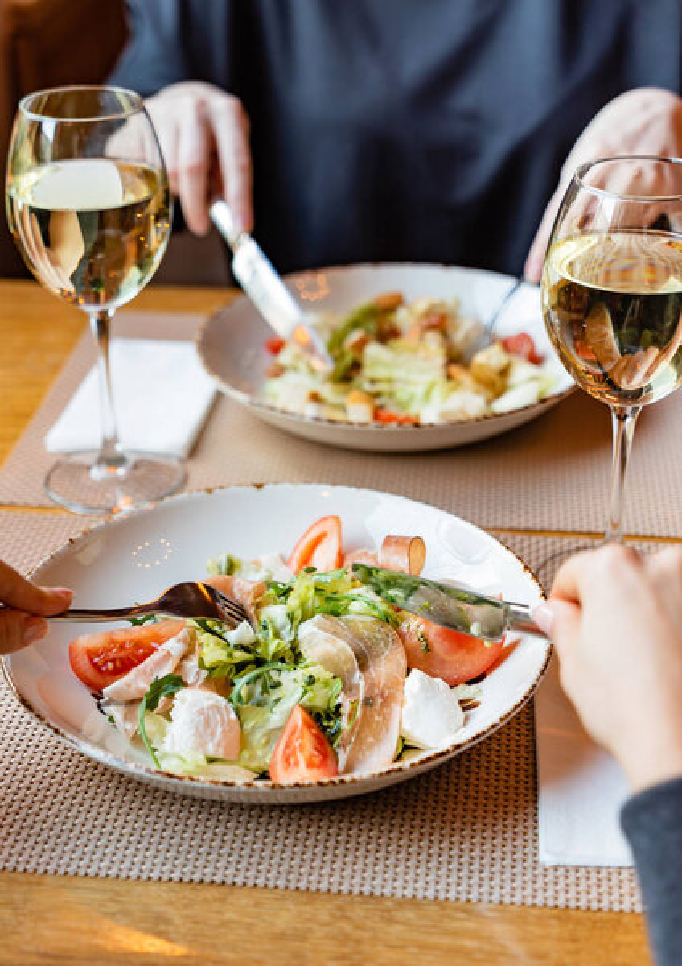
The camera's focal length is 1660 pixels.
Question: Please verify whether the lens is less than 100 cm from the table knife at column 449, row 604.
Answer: yes

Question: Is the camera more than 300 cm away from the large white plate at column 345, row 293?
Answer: no

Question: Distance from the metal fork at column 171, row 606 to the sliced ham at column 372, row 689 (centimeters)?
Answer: In the real scene, the sliced ham at column 372, row 689 and the metal fork at column 171, row 606 are separated by 11.7 cm, point to point.

